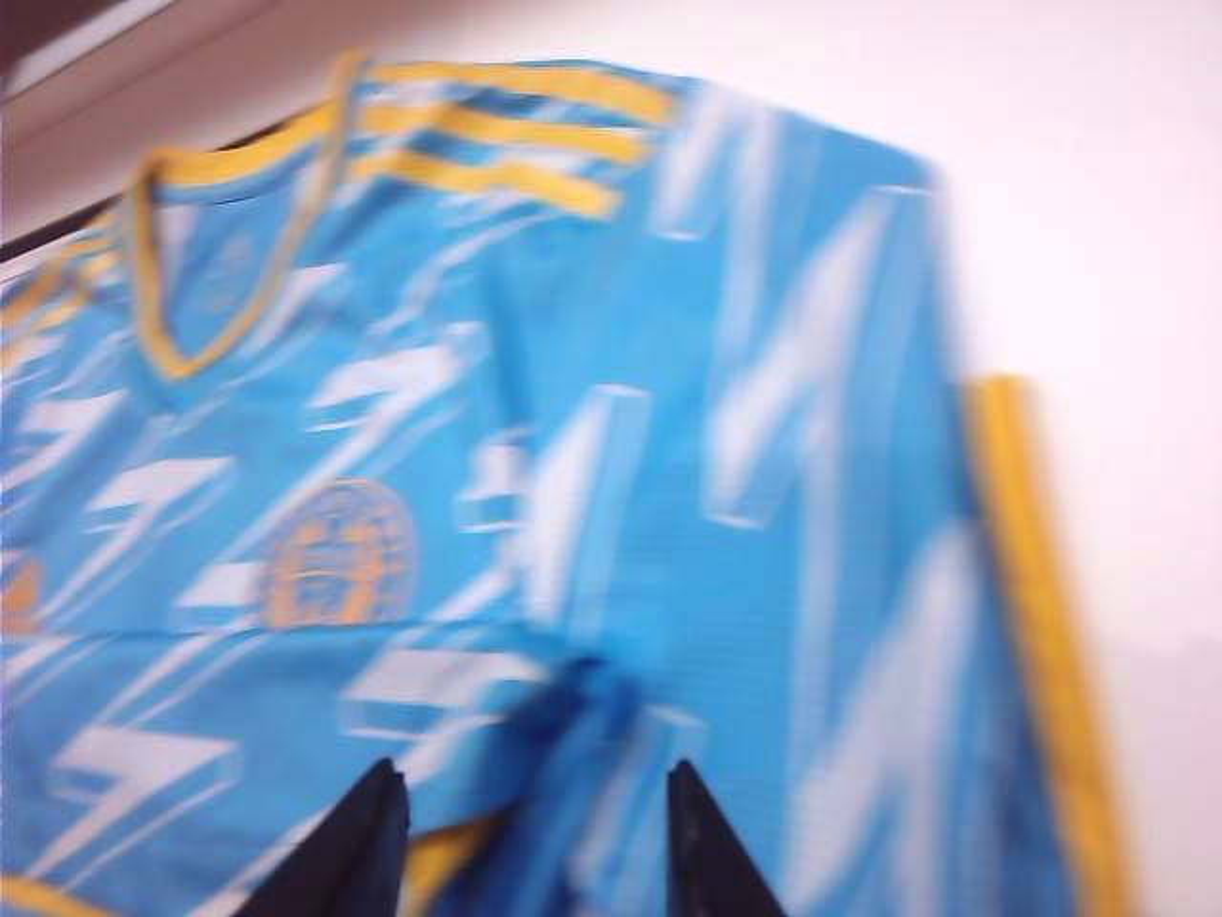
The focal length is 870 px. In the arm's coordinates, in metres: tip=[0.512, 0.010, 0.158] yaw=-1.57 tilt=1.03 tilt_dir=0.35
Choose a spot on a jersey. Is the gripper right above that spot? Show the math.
Jersey: pixel (545, 367)
Going straight down, the gripper lands at: (850, 807)
Error right in the image ≈ -0.086 m
Error up in the image ≈ 0.126 m
Image right, in the arm's axes = (cos(yaw), sin(yaw)) = (cos(-1.57), sin(-1.57)) = (0.001, -1.000)
Image up, in the arm's axes = (-sin(yaw), cos(yaw)) = (1.000, 0.001)
Move = error right × image right + error up × image up = -0.086 × (0.001, -1.000) + 0.126 × (1.000, 0.001) = (0.126, 0.086) m
Goal = tip + move = (0.512, 0.010) + (0.126, 0.086) = (0.638, 0.096) m
Distance to move = √(0.126² + 0.086²) = 0.153 m
Lined up (within 0.02 m)? 0.153 ≥ 0.02, so no
